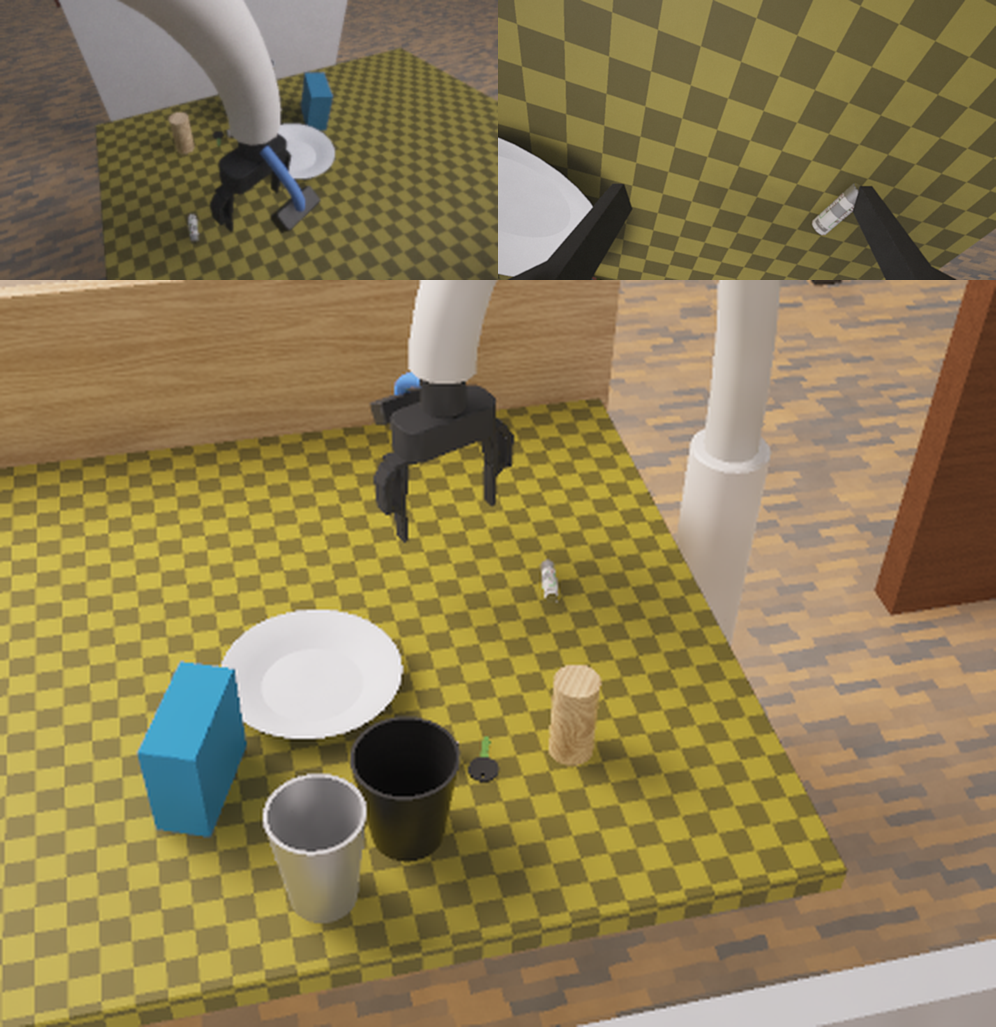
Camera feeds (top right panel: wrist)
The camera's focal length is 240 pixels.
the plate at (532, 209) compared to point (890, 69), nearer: Point (890, 69).
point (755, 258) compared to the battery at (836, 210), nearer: The battery at (836, 210).
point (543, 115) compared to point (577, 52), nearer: Point (577, 52).
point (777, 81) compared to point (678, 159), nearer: Point (777, 81).
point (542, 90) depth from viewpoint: 5.9 inches.
